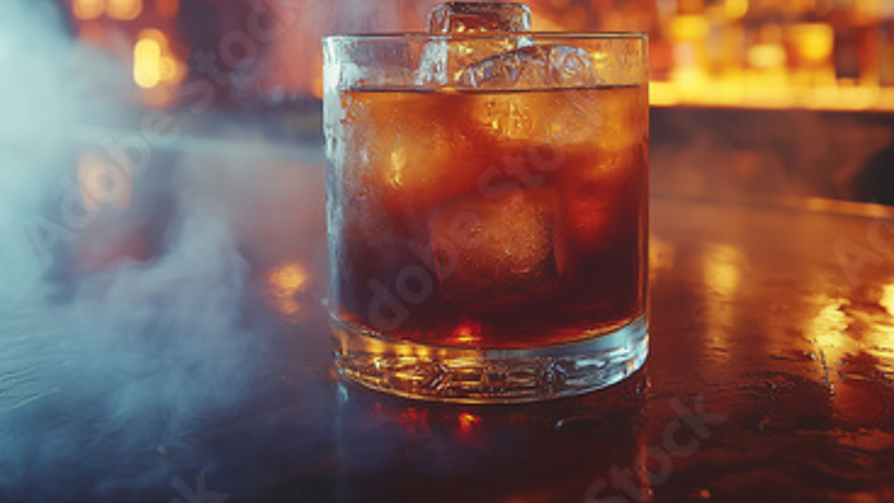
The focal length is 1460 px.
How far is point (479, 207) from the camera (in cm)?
38.4
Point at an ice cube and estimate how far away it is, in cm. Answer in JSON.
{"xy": [496, 251], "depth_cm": 38.1}
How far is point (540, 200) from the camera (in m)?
0.389
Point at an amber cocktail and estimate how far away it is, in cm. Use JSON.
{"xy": [489, 207], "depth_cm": 38.4}
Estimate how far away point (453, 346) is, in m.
0.374
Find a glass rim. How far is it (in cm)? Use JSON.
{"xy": [482, 35], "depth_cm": 37.3}
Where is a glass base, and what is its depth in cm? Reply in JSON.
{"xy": [489, 365], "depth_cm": 37.0}
